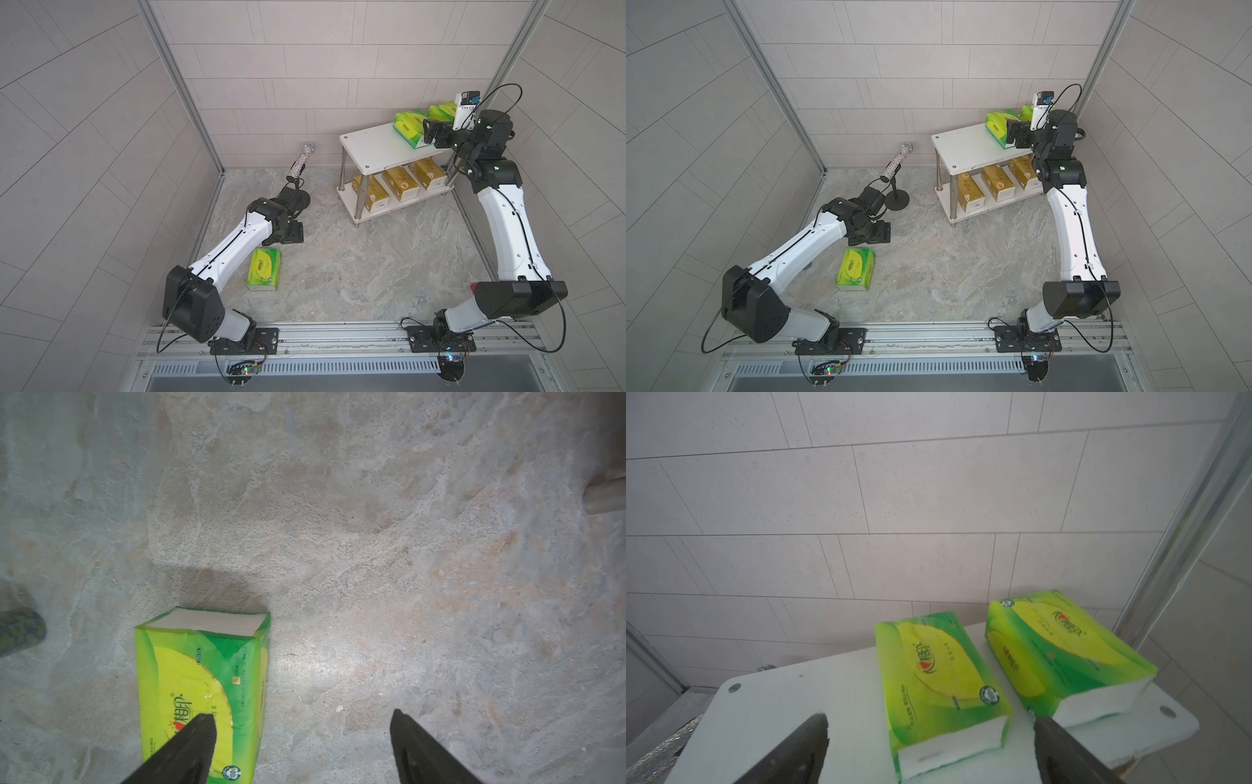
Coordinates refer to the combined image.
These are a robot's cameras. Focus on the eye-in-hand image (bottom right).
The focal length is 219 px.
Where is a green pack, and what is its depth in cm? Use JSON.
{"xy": [941, 687], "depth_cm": 18.7}
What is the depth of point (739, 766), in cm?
20.6
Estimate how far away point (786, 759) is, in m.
0.067
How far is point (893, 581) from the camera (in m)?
0.429
